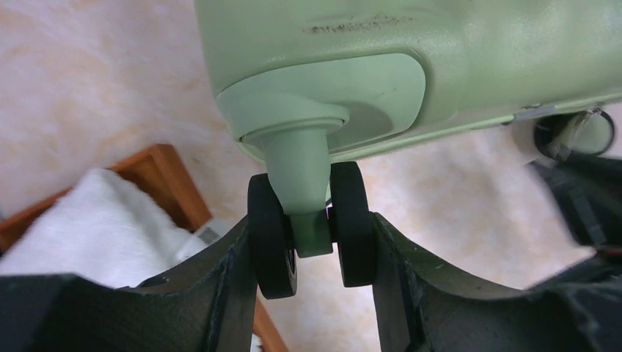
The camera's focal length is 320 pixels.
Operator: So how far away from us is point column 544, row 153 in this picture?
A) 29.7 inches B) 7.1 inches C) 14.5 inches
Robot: C) 14.5 inches
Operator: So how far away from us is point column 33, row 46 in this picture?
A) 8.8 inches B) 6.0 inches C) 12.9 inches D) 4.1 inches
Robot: C) 12.9 inches
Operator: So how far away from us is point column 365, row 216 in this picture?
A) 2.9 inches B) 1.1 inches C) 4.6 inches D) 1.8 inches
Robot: C) 4.6 inches
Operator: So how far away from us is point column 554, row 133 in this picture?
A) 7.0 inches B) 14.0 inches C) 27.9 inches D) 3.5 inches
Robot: B) 14.0 inches
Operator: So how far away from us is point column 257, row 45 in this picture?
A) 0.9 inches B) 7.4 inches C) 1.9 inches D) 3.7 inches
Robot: D) 3.7 inches
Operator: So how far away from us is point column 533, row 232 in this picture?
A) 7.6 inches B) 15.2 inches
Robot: B) 15.2 inches
